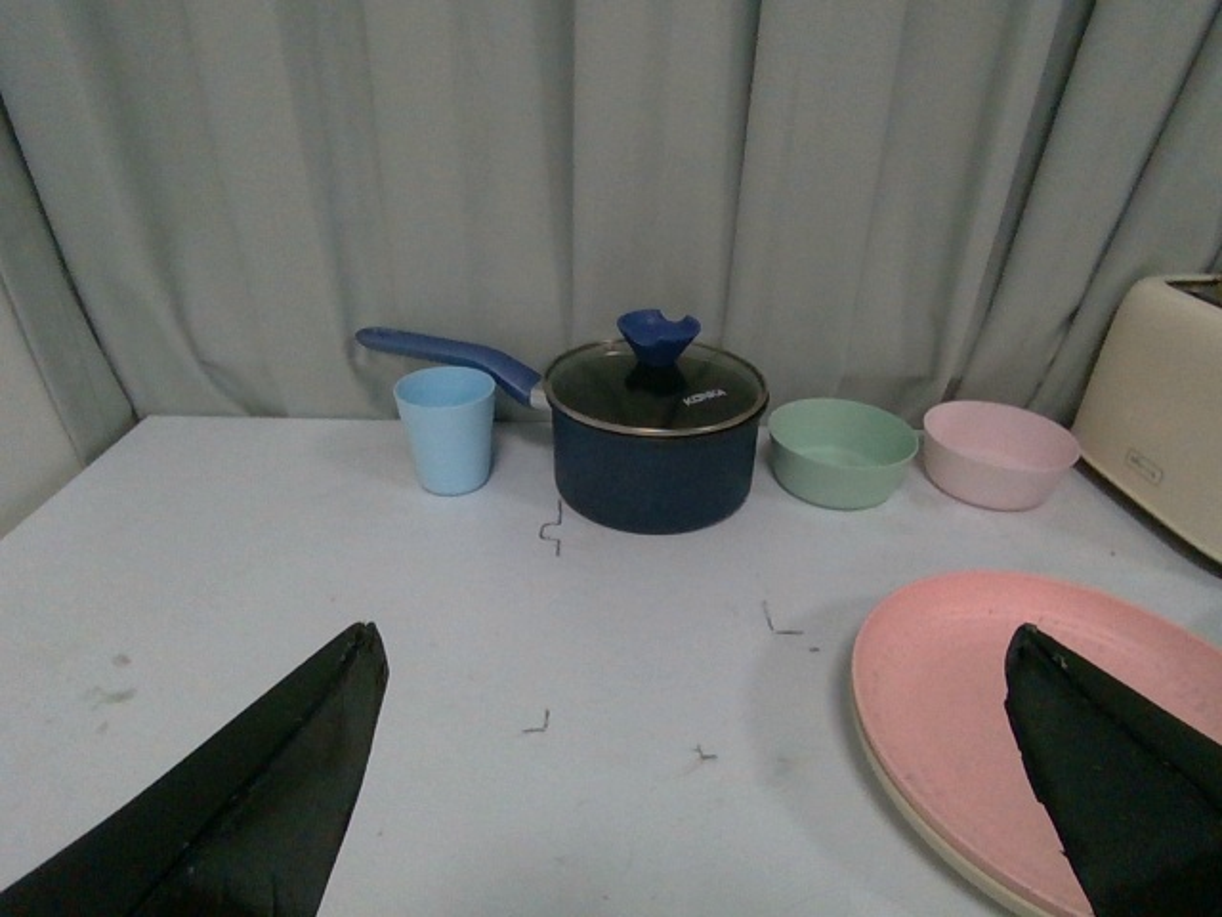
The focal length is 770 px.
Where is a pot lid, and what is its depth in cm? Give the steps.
Pixel: (711, 390)
Endpoints: (544, 384), (765, 395)
Size in pixels = sqrt((765 - 544)^2 + (395 - 384)^2) = 221 px
Actual size: about 16.4 cm
Depth = focal length * actual size / size in pixels = 770 * 16.4 / 221 = 57.1 cm
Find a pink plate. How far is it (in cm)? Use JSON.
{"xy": [930, 644], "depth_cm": 44.9}
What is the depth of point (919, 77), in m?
0.535
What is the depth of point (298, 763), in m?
0.078
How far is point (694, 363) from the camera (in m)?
0.590
